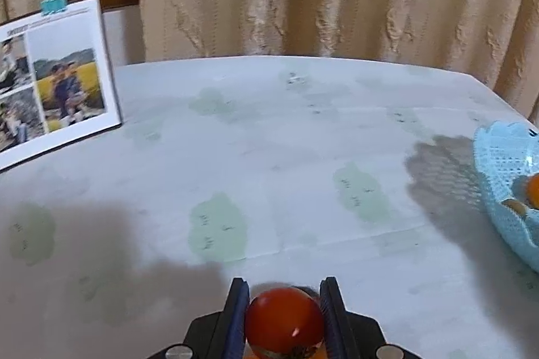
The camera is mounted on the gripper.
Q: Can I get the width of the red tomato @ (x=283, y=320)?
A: ~2.7 centimeters
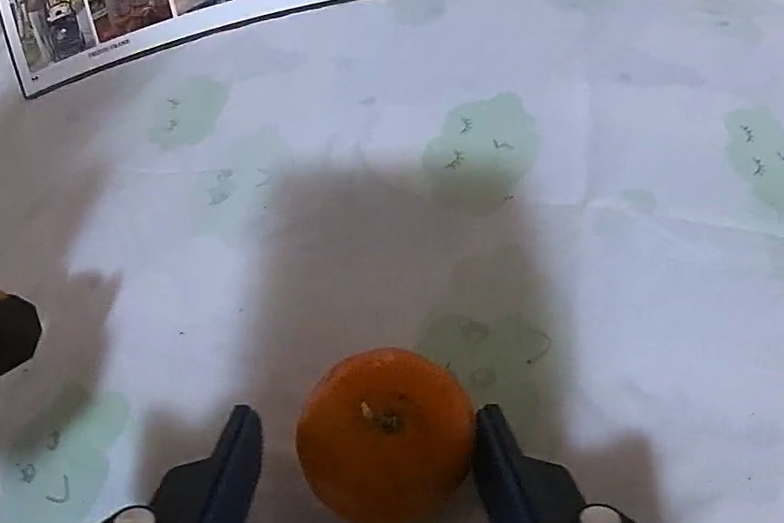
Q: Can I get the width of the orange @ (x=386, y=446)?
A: ~3.6 centimeters
